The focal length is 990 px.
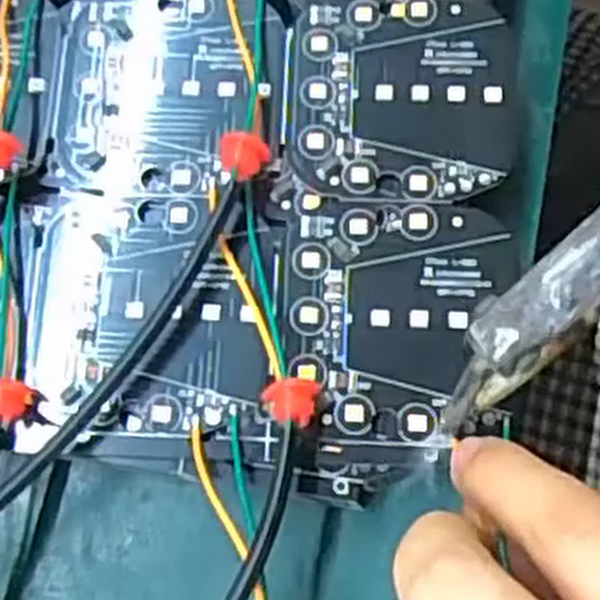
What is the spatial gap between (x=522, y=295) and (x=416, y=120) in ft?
0.20

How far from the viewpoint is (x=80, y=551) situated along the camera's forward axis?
230mm

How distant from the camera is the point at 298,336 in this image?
0.22 meters

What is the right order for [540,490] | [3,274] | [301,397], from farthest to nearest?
[3,274] → [301,397] → [540,490]

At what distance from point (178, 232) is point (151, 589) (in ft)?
0.26

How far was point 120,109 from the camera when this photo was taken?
0.761ft

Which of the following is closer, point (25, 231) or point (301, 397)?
point (301, 397)

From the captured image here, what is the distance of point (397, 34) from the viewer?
0.766 feet

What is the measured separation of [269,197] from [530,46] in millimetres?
82

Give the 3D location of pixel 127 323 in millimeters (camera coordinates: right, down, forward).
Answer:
(-38, 5, 220)

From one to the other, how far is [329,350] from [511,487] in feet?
0.18

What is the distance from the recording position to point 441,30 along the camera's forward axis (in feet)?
0.77

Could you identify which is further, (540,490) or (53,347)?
(53,347)

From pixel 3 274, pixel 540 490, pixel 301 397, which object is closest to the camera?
pixel 540 490

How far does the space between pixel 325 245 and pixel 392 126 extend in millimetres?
33

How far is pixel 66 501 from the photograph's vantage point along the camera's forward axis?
0.764 ft

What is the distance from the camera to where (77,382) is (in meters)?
0.22

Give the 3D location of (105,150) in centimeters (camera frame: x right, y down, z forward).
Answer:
(-4.5, -3.5, 23.0)

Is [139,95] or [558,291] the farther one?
[139,95]

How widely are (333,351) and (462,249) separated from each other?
0.121 feet

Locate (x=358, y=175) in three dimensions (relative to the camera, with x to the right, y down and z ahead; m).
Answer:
(0.013, -0.029, 0.226)

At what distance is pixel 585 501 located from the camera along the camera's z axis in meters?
0.17

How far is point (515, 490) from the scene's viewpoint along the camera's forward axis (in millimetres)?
179
